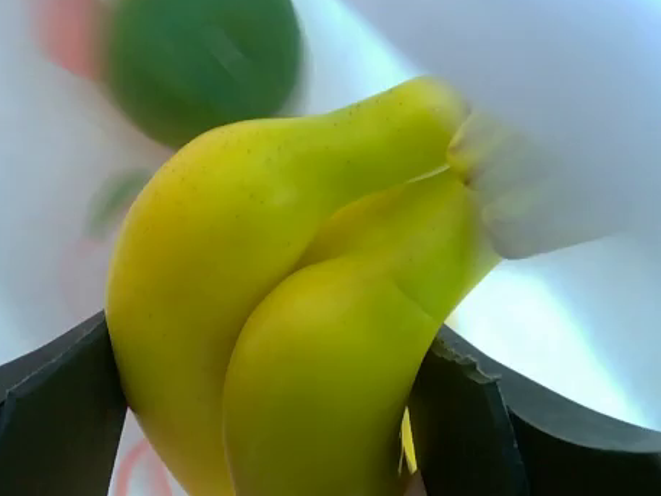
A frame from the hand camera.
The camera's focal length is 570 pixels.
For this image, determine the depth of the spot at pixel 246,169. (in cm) 9.6 centimeters.
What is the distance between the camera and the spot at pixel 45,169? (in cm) 22.5 centimeters.
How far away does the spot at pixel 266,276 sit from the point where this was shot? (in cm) 9.8 centimeters.
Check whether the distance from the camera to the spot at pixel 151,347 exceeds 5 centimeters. Yes.
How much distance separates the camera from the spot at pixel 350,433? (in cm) 9.5 centimeters.
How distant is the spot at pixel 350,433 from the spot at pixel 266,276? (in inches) 1.2 inches.
